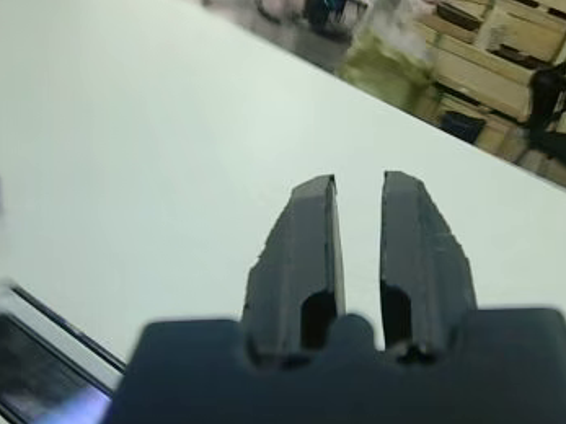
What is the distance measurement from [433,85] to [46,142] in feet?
8.745

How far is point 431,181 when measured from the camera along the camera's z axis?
497 millimetres

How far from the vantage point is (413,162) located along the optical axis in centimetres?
53.3

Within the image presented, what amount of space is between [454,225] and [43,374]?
0.335m

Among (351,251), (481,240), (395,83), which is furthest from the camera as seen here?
(395,83)

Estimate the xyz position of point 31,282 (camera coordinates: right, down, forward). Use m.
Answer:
(-0.122, 0.035, 0.262)

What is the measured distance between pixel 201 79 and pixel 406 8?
256.3cm

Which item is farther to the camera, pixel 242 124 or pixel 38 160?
pixel 242 124

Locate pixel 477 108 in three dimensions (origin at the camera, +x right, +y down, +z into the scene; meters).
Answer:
(1.097, -0.591, 2.612)

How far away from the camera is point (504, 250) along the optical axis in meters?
0.409

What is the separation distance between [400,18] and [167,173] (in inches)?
107.50

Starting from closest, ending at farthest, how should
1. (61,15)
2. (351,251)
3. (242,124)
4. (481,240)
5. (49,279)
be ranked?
(49,279) < (351,251) < (481,240) < (242,124) < (61,15)

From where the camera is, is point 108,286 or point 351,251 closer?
point 108,286

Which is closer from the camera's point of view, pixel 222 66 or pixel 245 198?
pixel 245 198

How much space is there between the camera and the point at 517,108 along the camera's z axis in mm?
2468

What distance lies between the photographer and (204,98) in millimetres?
527

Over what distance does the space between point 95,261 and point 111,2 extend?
1.860 feet

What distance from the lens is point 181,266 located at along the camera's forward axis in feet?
0.974

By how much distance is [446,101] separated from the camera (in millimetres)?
2713

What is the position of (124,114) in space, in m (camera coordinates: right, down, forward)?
(-0.133, -0.084, 0.443)

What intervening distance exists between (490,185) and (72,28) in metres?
0.510

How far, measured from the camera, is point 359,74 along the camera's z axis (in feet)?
8.375

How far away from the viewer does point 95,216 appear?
31.9 centimetres
